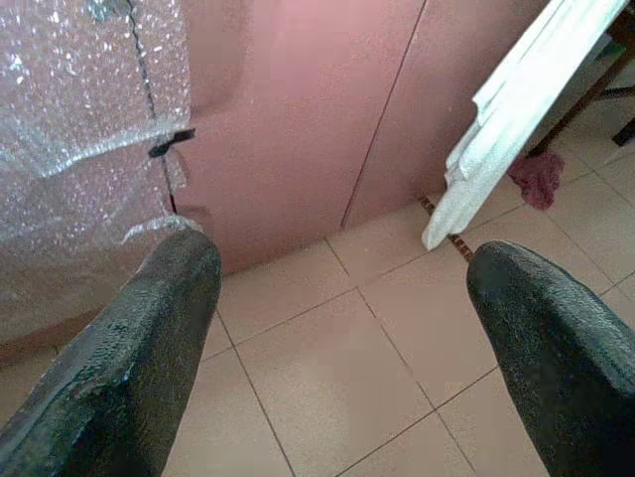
From the viewpoint of this photo, the cupboard doors at pixel (327, 110) are 56.0 centimetres away.
Between the surface at (37, 157) and the surface at (9, 299), the greater distance from the camera belongs to the surface at (9, 299).
The surface at (330, 391) is at a depth of 77.7 centimetres.
The camera depth at the surface at (453, 177) is 81.3 centimetres.
The surface at (543, 28) has a depth from the camera of 56.1 centimetres.
In this image, the depth of the surface at (342, 29) is roughly 45.5 centimetres.
The real-world distance between the surface at (472, 395) and the surface at (543, 28) is approximately 66.8 centimetres.
The surface at (472, 395) is at a depth of 81.0 centimetres.
